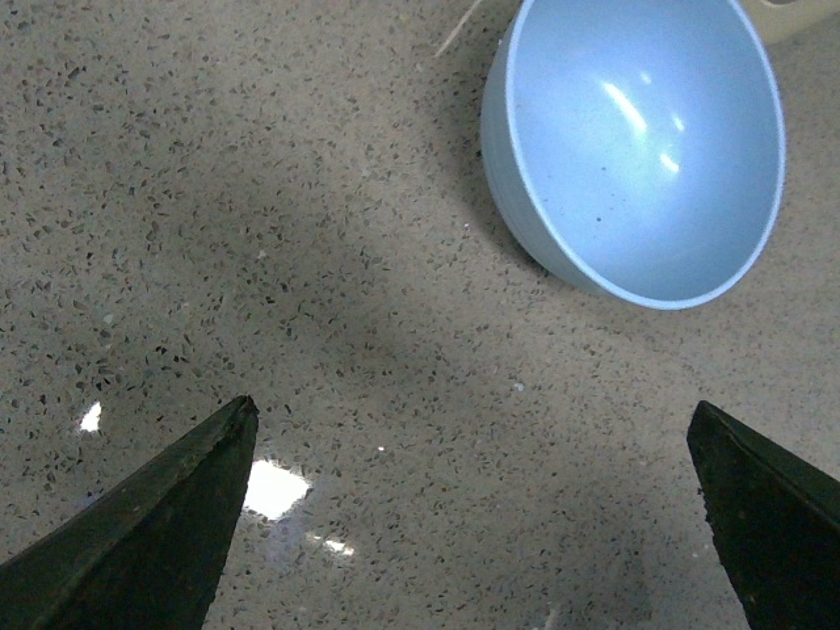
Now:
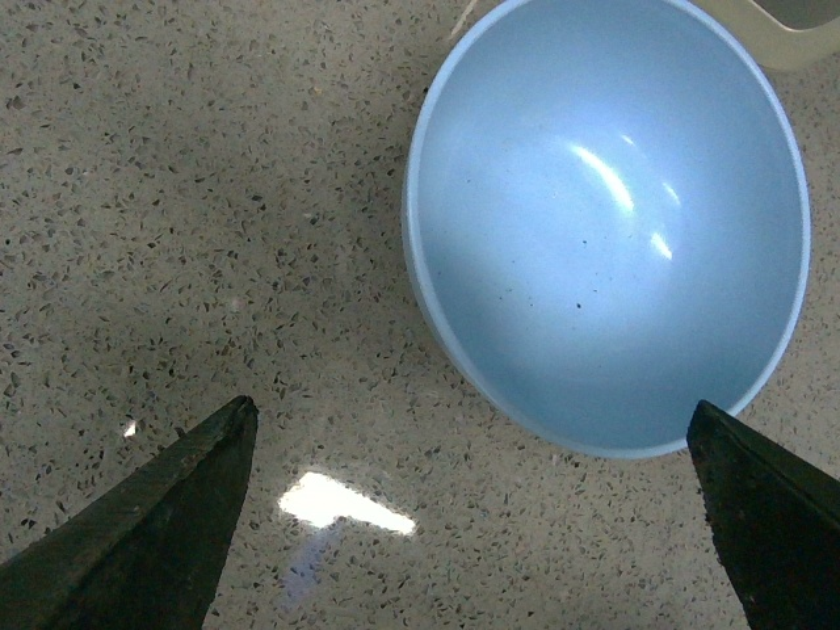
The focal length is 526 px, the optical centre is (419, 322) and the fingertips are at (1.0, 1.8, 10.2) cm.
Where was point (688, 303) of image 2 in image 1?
[688, 213]
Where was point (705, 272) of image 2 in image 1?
[702, 186]
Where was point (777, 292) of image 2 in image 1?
[759, 200]
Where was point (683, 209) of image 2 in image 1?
[686, 135]
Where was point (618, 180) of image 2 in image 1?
[636, 113]
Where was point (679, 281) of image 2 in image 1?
[681, 195]
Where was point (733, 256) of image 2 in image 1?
[724, 172]
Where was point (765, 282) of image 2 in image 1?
[750, 193]
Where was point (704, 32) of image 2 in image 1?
out of view
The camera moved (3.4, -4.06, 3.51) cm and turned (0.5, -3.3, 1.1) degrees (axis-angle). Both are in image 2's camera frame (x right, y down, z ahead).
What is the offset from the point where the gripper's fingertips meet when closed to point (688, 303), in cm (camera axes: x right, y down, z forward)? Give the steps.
In image 1: (688, 213)
Lens distortion: small
With the camera's turn undone = (688, 213) rotated by (-0.5, 3.3, -1.1) degrees = (725, 209)
Parallax in y = 209 − 303 = -94 px
Pixels from centre = 209 − 322 = -113 px
Depth = (focal length × move down − pixels from centre × move ahead) ÷ parallax = (526 × (-4.06) − (-113) × 3.51) ÷ (-94) = (-2135.56 − (-396.63)) ÷ (-94) = -1738.93 ÷ (-94) = 18.5 cm
Right of the camera = (x − centre x) × depth ÷ focal length = (688 − 419) × 18.5 ÷ 526 = 9.5 cm
Down from the camera = (y − centre y) × depth ÷ focal length = (303 − 322) × 18.5 ÷ 526 = -0.7 cm
Offset = (right, down, depth) − fingertips = (9.5, -0.7, 18.5) − (1.0, 1.8, 10.2) = (8.5, -2.5, 8.3) cm
Is that point where the fingertips would close? no
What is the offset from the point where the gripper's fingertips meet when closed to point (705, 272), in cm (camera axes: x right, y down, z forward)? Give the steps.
In image 1: (702, 186)
Lens distortion: small
With the camera's turn undone = (702, 186) rotated by (-0.5, 3.3, -1.1) degrees = (739, 181)
Parallax in y = 181 − 272 = -91 px
Pixels from centre = 181 − 322 = -141 px
Depth = (focal length × move down − pixels from centre × move ahead) ÷ parallax = (526 × (-4.06) − (-141) × 3.51) ÷ (-91) = (-2135.56 − (-494.91)) ÷ (-91) = -1640.65 ÷ (-91) = 18.0 cm
Right of the camera = (x − centre x) × depth ÷ focal length = (705 − 419) × 18.0 ÷ 526 = 9.8 cm
Down from the camera = (y − centre y) × depth ÷ focal length = (272 − 322) × 18.0 ÷ 526 = -1.7 cm
Offset = (right, down, depth) − fingertips = (9.8, -1.7, 18.0) − (1.0, 1.8, 10.2) = (8.8, -3.5, 7.8) cm
Is that point where the fingertips would close? no
